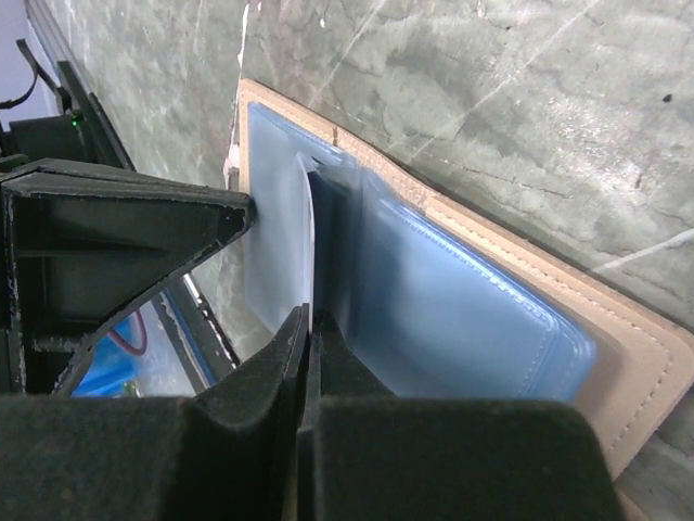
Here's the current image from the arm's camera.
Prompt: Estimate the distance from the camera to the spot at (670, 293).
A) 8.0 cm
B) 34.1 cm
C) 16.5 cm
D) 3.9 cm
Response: A) 8.0 cm

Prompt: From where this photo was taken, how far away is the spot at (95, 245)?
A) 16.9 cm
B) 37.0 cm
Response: A) 16.9 cm

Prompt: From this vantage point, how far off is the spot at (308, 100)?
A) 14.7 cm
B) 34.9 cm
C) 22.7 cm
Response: A) 14.7 cm

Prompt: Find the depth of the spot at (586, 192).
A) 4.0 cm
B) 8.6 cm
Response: B) 8.6 cm

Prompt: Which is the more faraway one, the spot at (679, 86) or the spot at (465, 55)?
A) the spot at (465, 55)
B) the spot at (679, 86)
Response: A) the spot at (465, 55)

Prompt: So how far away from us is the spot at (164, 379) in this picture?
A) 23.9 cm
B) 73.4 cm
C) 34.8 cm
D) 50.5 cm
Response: D) 50.5 cm

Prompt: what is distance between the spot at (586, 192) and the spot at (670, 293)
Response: 2.2 cm

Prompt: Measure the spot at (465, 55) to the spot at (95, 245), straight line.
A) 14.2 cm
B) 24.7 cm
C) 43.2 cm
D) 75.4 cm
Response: A) 14.2 cm

